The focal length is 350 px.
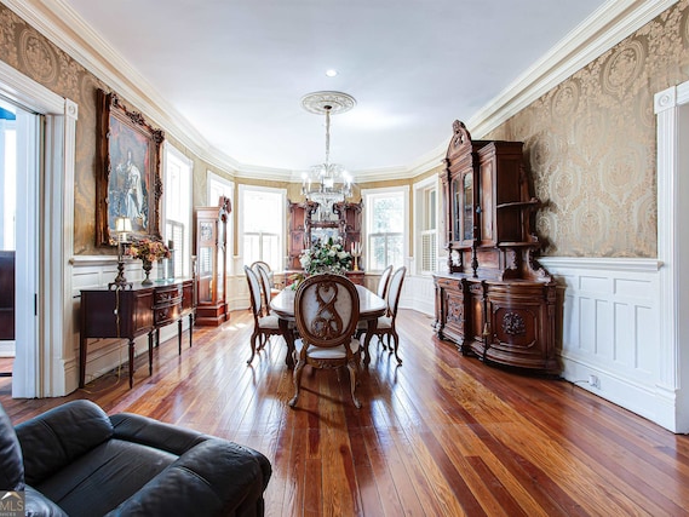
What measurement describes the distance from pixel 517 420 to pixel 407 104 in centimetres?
358

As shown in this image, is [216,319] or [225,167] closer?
[216,319]

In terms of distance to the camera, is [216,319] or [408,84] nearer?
[408,84]

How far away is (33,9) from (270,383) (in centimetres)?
333

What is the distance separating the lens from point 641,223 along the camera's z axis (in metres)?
2.63

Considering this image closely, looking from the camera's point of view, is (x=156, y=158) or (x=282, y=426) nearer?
(x=282, y=426)

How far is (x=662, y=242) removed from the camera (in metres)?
2.45

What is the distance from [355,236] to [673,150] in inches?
220

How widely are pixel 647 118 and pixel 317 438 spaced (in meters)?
3.17

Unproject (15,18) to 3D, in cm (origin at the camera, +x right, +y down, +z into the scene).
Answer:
(-224, -163, 234)

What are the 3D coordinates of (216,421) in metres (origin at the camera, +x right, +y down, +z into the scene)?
(-0.88, 1.12, 2.39)

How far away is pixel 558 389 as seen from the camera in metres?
3.06

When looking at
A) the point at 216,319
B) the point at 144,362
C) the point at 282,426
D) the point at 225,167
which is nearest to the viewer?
the point at 282,426

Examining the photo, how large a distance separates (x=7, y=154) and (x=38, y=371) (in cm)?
265

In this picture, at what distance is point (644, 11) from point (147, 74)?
14.0 ft

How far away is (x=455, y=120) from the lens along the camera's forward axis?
456 centimetres

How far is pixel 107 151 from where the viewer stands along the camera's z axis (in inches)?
128

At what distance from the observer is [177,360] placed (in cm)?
377

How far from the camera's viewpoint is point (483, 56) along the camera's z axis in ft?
10.9

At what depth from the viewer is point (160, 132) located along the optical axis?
4253 millimetres

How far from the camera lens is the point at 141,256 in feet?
11.1

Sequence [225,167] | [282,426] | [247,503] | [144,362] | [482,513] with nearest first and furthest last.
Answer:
[247,503], [482,513], [282,426], [144,362], [225,167]

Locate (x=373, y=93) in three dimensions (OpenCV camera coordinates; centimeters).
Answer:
(33, -187, 403)
